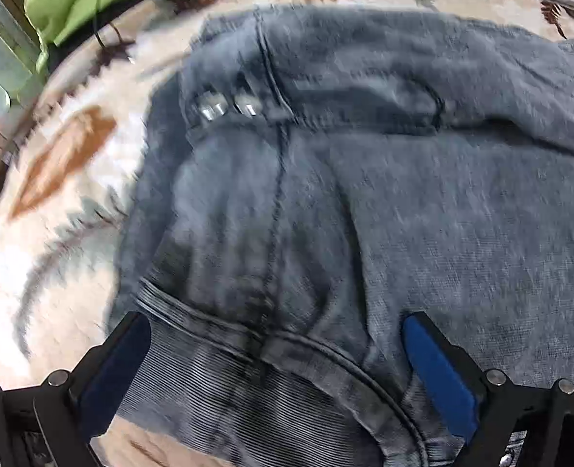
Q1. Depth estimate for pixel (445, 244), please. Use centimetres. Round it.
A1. Roughly 11 cm

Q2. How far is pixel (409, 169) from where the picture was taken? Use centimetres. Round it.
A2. Roughly 12 cm

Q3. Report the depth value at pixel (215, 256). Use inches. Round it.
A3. Roughly 5 in

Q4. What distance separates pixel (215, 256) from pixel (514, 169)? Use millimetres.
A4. Roughly 155 mm

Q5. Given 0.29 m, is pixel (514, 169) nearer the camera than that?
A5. Yes

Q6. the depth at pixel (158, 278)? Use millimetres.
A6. Roughly 125 mm

